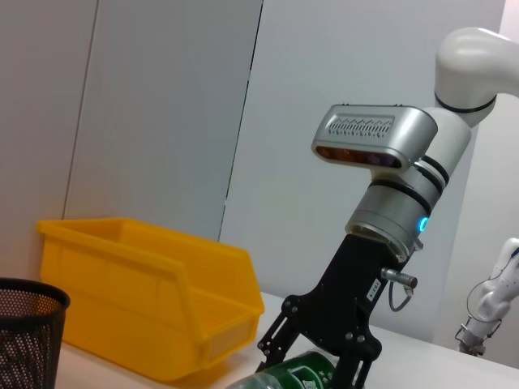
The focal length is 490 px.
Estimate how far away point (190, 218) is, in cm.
80.9
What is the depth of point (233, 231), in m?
0.915
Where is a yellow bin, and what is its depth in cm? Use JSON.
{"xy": [166, 300], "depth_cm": 45.6}
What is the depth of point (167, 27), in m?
0.650
